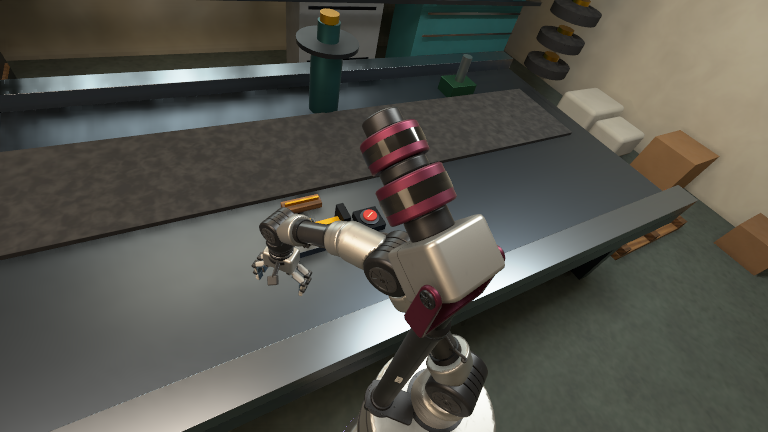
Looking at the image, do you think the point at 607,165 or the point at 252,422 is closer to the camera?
the point at 252,422

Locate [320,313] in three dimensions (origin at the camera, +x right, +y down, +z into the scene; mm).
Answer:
(-241, 370, 1354)

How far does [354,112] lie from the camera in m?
2.227

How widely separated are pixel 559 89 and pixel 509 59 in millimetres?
2429

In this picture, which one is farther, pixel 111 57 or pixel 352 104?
pixel 111 57

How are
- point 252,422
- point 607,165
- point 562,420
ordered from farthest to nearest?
point 607,165, point 562,420, point 252,422

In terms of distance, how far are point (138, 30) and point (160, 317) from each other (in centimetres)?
361.8

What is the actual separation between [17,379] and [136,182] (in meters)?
0.812

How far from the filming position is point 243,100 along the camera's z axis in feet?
7.007

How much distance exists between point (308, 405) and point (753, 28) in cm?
484.6

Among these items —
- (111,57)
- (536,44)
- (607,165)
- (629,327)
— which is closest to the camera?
(607,165)

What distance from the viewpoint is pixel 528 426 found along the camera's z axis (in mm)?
2040

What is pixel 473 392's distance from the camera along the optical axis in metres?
0.777

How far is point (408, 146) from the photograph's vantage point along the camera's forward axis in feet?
1.482

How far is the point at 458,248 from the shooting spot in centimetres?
44.0

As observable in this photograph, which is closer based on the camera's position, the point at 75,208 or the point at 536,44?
the point at 75,208

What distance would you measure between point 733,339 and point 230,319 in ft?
11.771

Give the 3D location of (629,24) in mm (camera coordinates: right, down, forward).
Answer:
(2822, -2201, 4095)

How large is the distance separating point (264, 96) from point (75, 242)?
1272 mm

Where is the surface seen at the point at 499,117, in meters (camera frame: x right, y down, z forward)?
(0.818, -0.697, 2.522)

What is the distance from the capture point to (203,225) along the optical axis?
59.52 inches

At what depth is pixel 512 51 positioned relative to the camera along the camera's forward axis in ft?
18.223

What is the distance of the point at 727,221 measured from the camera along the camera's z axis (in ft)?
12.285
